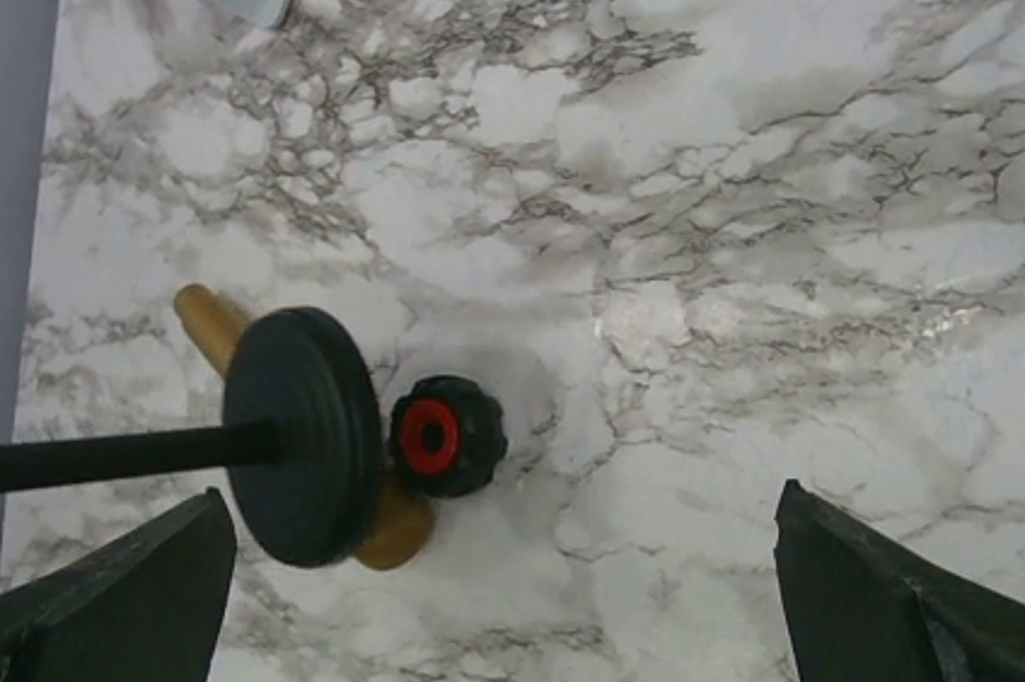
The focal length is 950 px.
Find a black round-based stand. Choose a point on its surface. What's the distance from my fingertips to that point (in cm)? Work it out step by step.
Where the fingertips would meet: pixel (501, 515), depth ≈ 14.9 cm
Black round-based stand: pixel (300, 383), depth ≈ 38.8 cm
Ahead = object depth − fingertip depth = 38.8 − 14.9 = 23.9 cm
Right of the fingertips ≈ -9.2 cm
Down from the fingertips ≈ -2.2 cm
Total distance = √(ahead² + right² + down²) = √(23.9² + (-9.2)² + (-2.2)²) = 25.7 cm
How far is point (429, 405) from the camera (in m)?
0.451
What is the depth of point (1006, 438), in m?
0.336
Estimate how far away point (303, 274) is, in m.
0.548
